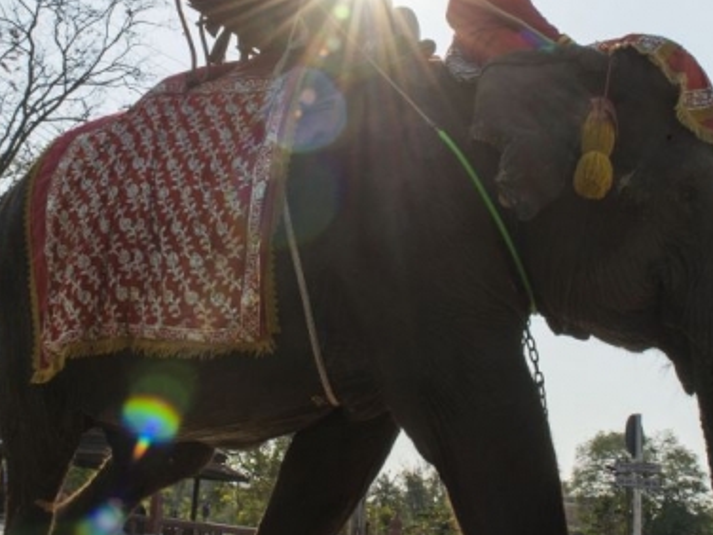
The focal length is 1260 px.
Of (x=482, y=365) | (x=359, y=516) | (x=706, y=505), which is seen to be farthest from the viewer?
(x=706, y=505)

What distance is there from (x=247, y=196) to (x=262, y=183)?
0.24 feet

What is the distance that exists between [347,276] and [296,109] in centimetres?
66

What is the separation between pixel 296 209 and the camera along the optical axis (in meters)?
4.13

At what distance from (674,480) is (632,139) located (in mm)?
70659

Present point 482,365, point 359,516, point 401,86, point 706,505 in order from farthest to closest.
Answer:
1. point 706,505
2. point 359,516
3. point 401,86
4. point 482,365

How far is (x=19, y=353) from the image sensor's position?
5.10 m

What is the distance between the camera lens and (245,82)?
180 inches

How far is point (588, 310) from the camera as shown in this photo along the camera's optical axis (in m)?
3.78

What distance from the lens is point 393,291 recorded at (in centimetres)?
381

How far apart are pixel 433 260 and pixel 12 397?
217 centimetres

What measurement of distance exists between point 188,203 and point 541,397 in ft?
4.75

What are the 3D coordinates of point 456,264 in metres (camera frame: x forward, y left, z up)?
(3.76, -0.29, 0.01)

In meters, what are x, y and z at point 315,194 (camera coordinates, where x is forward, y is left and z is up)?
(4.12, 0.13, 0.24)

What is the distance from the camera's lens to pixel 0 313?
5.24 metres

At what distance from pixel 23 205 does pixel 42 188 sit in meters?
0.20

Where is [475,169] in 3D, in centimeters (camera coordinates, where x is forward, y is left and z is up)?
(391, -36, 30)

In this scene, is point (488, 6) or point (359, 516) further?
point (359, 516)

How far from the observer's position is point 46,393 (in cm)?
496

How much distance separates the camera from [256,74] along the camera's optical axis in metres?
4.63

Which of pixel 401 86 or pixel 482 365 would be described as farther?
pixel 401 86

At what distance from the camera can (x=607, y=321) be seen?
12.4 ft

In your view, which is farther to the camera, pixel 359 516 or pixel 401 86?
pixel 359 516
